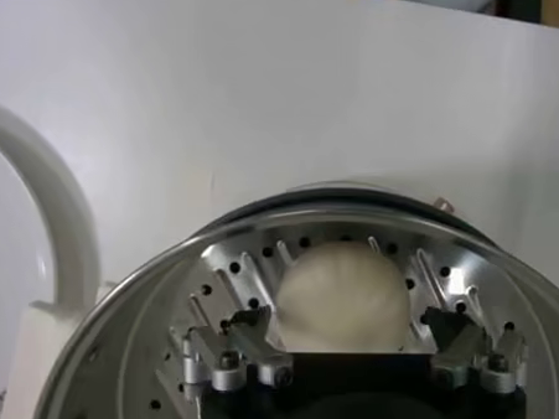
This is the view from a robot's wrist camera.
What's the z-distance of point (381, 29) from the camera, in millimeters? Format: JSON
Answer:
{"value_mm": 360}
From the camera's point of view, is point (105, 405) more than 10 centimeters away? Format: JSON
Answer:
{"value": true}
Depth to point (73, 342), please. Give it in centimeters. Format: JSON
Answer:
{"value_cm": 18.9}
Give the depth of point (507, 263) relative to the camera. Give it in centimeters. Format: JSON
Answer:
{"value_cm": 16.1}
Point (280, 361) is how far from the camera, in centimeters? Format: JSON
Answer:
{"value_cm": 15.1}
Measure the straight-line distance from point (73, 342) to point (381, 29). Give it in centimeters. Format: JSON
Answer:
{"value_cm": 33.0}
